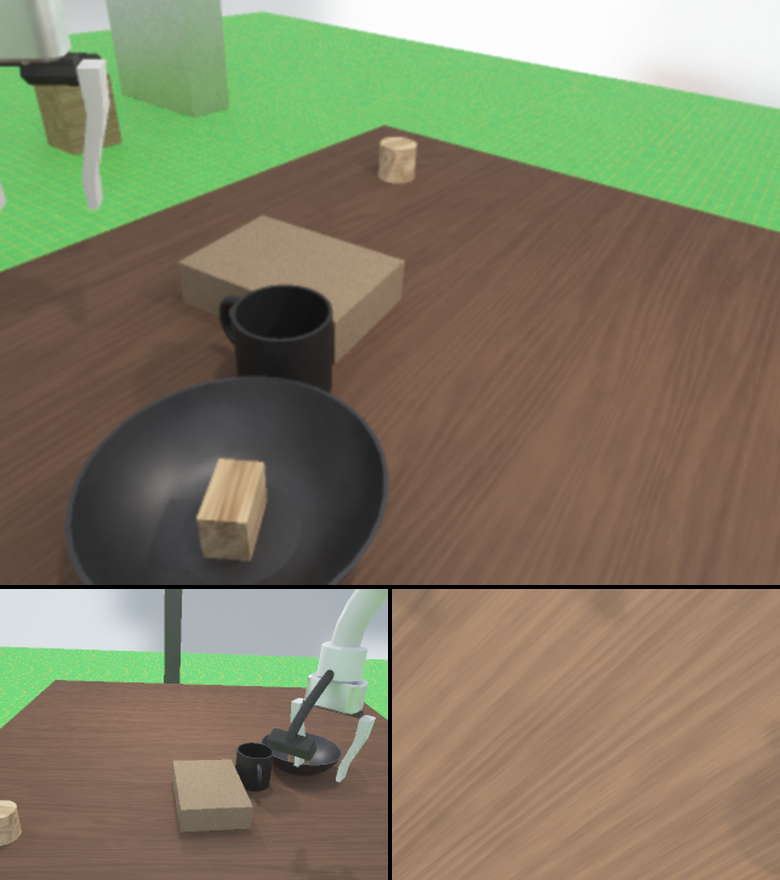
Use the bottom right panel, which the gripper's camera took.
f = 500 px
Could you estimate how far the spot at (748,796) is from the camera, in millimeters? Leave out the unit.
250
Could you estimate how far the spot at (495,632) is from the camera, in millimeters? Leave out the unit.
224
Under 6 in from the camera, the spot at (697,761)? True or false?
False
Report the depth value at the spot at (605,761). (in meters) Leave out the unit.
0.250
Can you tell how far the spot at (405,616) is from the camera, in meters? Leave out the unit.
0.226
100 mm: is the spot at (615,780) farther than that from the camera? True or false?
True
